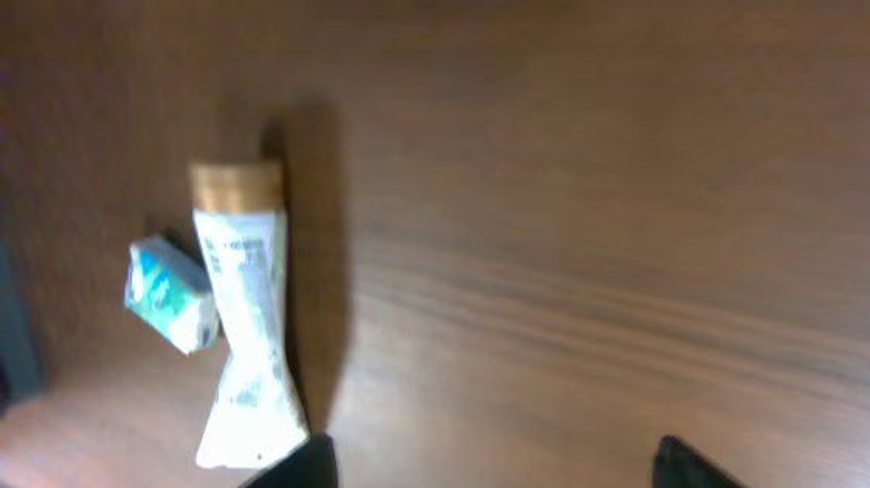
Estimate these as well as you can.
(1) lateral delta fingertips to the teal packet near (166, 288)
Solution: 225 mm to the left
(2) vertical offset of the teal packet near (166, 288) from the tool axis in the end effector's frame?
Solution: 79 mm down
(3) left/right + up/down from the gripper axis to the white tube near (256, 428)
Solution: 157 mm to the left, 158 mm down
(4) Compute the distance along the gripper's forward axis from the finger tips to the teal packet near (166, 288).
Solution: 236 mm
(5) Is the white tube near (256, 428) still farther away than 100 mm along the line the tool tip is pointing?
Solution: yes
